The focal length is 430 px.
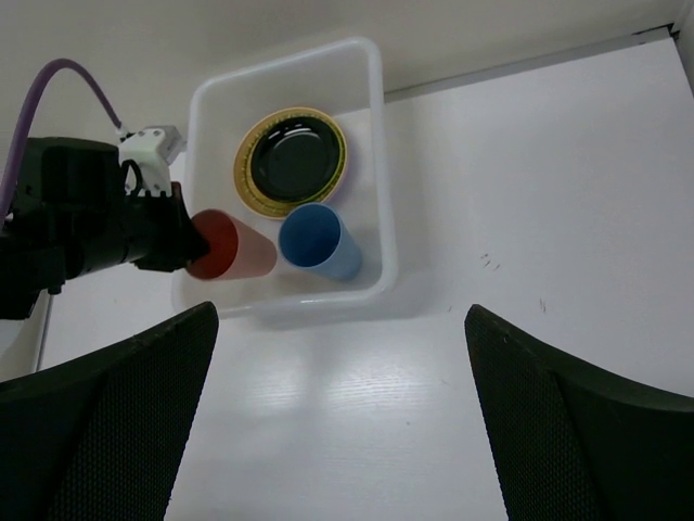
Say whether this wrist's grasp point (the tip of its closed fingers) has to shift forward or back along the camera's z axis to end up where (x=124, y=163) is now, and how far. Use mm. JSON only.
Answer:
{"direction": "forward", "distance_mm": 267}

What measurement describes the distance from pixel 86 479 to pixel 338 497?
551 millimetres

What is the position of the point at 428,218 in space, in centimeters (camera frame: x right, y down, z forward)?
(10.7, -5.7, 63.0)

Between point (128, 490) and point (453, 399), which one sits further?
point (453, 399)

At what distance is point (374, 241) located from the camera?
2.111 feet

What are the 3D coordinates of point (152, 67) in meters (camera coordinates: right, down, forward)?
(-0.314, -0.291, 0.649)

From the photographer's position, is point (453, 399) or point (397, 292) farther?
point (397, 292)

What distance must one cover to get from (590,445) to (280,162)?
67.8 centimetres

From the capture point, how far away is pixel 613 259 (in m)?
0.538

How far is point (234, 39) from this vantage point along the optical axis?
60.6 centimetres

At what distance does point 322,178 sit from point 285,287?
0.584 ft

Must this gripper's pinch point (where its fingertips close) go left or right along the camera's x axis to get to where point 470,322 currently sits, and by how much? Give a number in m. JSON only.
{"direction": "right", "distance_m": 0.044}

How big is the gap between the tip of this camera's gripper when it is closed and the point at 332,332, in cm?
48.5

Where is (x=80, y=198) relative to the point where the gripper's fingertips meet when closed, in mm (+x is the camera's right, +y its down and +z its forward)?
(-224, -68, 201)

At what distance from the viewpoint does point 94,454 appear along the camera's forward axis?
0.265 ft

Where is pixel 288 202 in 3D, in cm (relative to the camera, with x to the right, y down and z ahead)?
(-10.6, -8.6, 66.7)

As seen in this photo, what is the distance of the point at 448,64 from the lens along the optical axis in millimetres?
674

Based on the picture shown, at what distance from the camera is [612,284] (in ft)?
1.742

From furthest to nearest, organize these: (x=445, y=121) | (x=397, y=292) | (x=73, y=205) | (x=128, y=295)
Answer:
(x=128, y=295), (x=445, y=121), (x=397, y=292), (x=73, y=205)

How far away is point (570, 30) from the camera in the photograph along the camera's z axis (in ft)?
2.040

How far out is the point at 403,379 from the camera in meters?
0.575

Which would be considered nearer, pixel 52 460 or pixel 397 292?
pixel 52 460

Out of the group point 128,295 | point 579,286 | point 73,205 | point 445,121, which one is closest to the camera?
point 73,205

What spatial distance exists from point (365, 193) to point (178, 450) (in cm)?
57.7

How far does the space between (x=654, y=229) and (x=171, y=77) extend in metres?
0.730

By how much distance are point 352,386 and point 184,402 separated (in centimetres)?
49.2

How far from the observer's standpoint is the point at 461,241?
60.6 centimetres
